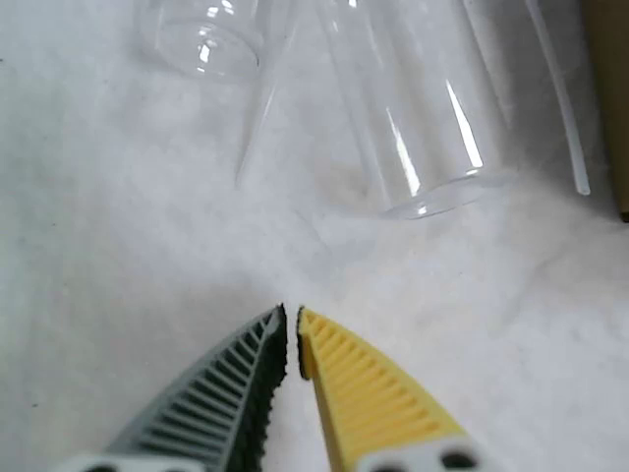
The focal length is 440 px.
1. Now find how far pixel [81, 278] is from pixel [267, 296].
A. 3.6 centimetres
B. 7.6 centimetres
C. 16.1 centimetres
B.
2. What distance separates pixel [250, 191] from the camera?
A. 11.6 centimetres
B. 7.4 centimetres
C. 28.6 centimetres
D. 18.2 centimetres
D.
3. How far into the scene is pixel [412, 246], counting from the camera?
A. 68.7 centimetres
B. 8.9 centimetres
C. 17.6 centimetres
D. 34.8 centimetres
C.
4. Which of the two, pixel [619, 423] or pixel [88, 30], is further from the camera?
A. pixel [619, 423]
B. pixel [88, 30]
B.
